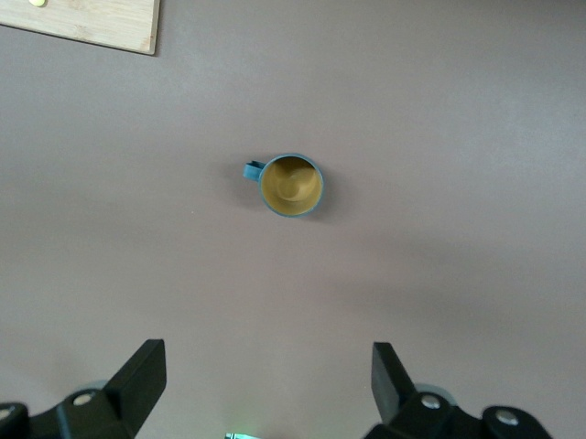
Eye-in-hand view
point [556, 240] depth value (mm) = 553
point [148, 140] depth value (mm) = 545
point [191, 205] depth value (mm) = 567
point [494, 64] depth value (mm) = 497
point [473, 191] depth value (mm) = 541
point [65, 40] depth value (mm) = 515
